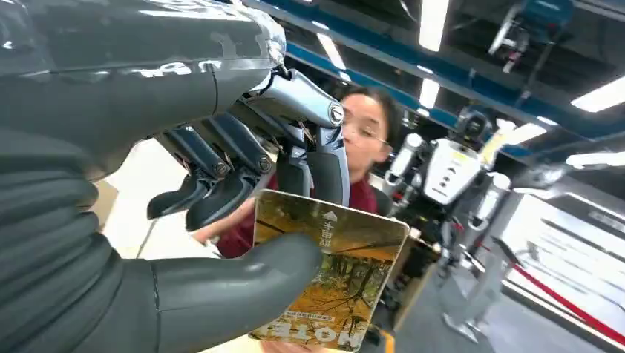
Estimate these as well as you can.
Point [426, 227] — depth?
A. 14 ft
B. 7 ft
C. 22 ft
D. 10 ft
B
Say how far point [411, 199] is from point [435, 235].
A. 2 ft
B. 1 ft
B
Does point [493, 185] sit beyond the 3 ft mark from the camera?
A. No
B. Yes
B
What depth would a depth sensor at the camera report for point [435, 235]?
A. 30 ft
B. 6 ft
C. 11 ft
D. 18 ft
B
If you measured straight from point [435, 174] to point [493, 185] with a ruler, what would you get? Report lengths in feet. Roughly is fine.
1 ft
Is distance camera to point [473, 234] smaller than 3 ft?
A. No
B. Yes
A
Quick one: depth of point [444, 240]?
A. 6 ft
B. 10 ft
A
